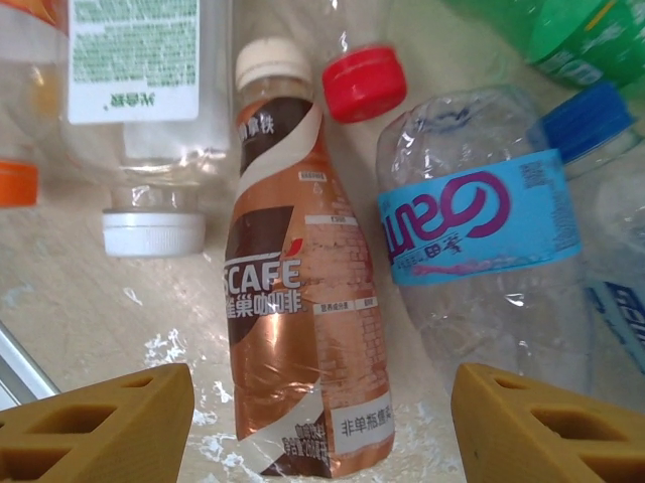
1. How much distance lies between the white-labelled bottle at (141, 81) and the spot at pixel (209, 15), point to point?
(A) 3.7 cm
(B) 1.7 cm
A
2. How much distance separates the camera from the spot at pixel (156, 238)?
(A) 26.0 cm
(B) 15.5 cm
B
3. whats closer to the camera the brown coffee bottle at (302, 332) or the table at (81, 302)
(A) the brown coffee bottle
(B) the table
A
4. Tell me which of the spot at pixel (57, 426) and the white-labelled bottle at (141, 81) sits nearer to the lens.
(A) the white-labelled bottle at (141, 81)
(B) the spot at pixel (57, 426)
B
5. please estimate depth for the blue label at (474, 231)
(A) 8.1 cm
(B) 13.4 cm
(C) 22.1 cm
B
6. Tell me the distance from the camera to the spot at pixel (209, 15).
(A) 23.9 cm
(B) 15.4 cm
B
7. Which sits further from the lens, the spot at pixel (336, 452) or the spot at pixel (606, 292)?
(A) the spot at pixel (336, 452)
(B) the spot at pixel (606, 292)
B
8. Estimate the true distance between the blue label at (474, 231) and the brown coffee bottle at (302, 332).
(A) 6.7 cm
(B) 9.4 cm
A
